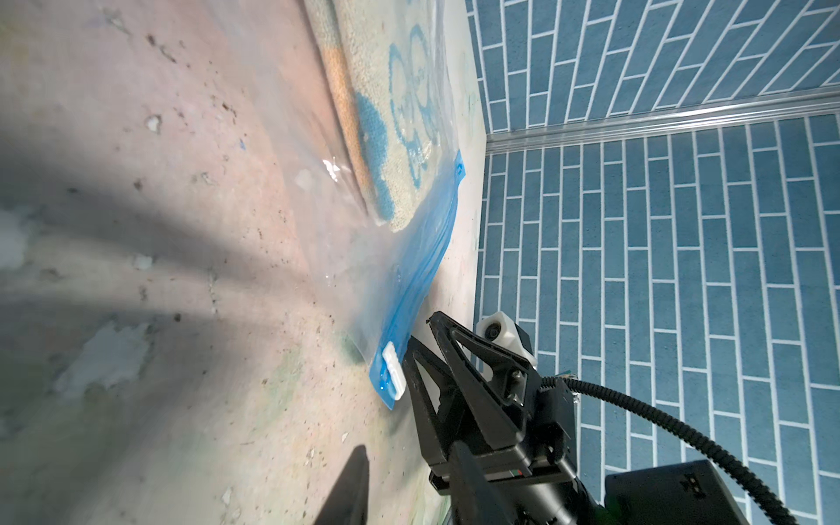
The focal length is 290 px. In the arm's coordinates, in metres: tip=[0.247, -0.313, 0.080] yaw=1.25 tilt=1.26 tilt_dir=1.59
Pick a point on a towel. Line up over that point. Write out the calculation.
Towel: at (374, 39)
Where the gripper would land: (257, 411)
Error right in the picture ≈ 0.093 m
Error up in the picture ≈ 0.171 m
Picture right, in the arm's axes = (cos(yaw), sin(yaw)) = (cos(1.25), sin(1.25)) = (0.315, 0.949)
Picture up, in the arm's axes = (-sin(yaw), cos(yaw)) = (-0.949, 0.315)
Move = error right × picture right + error up × picture up = 0.093 × (0.315, 0.949) + 0.171 × (-0.949, 0.315) = (-0.133, 0.142) m
Target = tip + move = (0.247, -0.313) + (-0.133, 0.142) = (0.114, -0.171) m
Distance to move = √((-0.133)² + 0.142²) = 0.195 m
Lined up before the move (within 0.02 m)? 0.195 ≥ 0.02, so no
